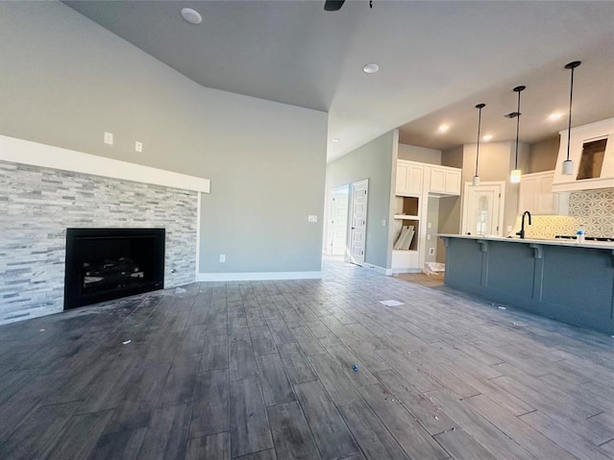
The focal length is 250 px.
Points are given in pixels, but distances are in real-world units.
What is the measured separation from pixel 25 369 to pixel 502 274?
5351 mm

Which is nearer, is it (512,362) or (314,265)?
(512,362)

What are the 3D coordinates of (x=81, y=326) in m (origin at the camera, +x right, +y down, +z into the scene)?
(-2.19, 0.93, 2.44)

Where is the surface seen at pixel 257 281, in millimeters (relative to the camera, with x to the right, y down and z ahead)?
(-888, 921, 4471)

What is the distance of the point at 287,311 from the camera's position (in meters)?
3.06

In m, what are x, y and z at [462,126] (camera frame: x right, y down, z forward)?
(3.27, -2.18, 5.30)

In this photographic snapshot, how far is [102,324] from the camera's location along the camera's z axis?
2.50 meters

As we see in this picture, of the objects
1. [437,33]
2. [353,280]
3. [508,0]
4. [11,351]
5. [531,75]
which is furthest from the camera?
[353,280]

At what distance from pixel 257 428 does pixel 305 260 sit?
3.64 m

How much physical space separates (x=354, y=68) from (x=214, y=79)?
7.04 feet

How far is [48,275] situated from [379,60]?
15.0 feet

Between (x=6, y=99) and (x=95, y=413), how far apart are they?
2873 mm

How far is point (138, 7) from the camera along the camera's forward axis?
2600 millimetres

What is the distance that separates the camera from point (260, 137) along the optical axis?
4545 mm

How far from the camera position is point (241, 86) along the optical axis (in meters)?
4.12

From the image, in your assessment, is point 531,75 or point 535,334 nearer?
point 535,334

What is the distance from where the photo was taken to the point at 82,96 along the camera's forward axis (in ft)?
9.15

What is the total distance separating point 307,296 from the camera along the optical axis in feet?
12.3

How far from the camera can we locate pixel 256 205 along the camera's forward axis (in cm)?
457

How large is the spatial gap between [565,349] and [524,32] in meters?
3.23

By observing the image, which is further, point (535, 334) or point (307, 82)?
point (307, 82)

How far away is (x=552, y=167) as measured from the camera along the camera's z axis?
19.2 ft

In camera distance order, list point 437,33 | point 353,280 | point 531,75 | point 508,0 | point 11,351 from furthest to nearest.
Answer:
point 353,280 → point 531,75 → point 437,33 → point 508,0 → point 11,351
